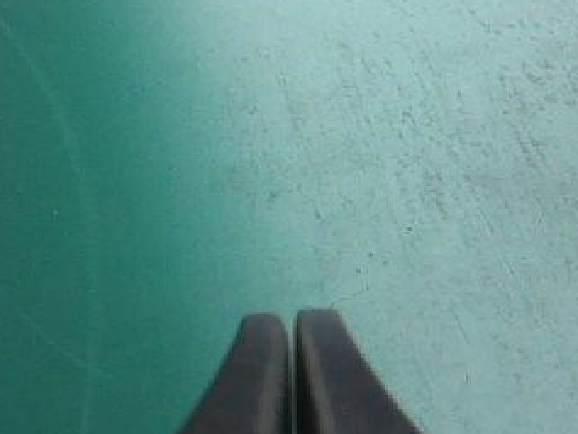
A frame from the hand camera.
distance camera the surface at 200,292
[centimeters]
It's about 51 centimeters away.
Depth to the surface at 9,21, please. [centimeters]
68 centimeters, roughly.
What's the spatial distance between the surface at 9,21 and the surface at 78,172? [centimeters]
I get 18 centimeters.
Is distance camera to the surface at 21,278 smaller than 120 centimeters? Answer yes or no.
Yes
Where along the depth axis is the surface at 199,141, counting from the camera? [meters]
The depth is 0.58 meters.
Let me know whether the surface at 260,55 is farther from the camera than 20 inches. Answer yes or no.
Yes
